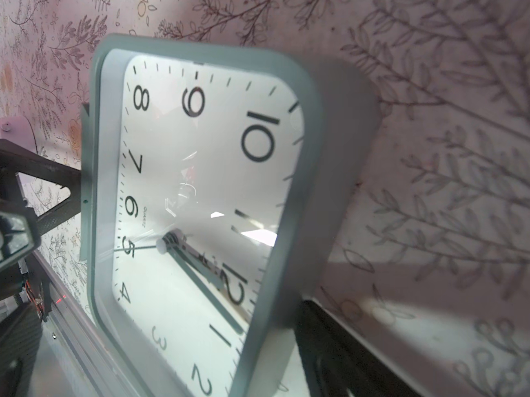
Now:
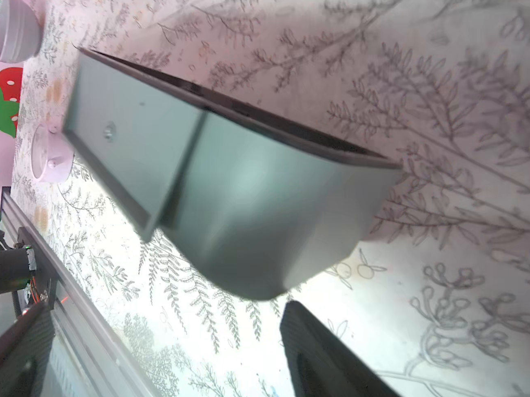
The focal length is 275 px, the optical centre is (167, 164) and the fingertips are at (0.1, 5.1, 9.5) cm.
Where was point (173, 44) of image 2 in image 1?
[108, 3]
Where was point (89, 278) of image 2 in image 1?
[75, 284]
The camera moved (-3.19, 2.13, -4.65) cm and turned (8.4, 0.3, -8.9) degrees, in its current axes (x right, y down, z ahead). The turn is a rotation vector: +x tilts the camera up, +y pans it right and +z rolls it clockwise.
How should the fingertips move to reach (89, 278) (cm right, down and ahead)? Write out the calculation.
In image 1: (75, 284)
Lens distortion: small
With the camera's turn undone = (75, 284) rotated by (-8.4, -0.3, 8.9) degrees = (44, 318)
Disparity in x = 44 − 89 = -45 px
Pixels from centre = 44 − 167 = -123 px
Depth = (focal length × move right − pixels from centre × move ahead) ÷ disparity = (275 × (-3.19) − (-123) × (-4.65)) ÷ (-45) = (-877.25 − 571.95) ÷ (-45) = -1449.2 ÷ (-45) = 32.2 cm
Right of the camera ≈ -9.2 cm
Down from the camera ≈ 12.5 cm
From the fingertips = (right, down, depth) − fingertips = (-9.2, 12.5, 32.2) − (0.1, 5.1, 9.5) = (-9.3, 7.4, 22.7) cm
Between the fingers? no
